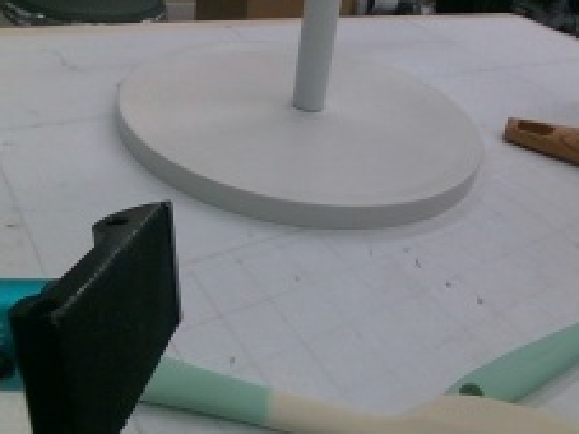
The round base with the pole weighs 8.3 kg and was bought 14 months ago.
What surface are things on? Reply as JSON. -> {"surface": "white tabletop with faint grid lines"}
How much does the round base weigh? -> 8.3 kg
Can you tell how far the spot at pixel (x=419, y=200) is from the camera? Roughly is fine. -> Around 256 mm.
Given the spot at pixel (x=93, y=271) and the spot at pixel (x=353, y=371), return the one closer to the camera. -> The spot at pixel (x=93, y=271).
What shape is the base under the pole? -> It is a flat, round disc.
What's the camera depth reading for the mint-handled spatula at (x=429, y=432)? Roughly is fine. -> Around 161 mm.
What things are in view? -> A round pale base with a pole, mint-green and cream utensils, a brown wooden handle, and a black and teal gripper part are in view.
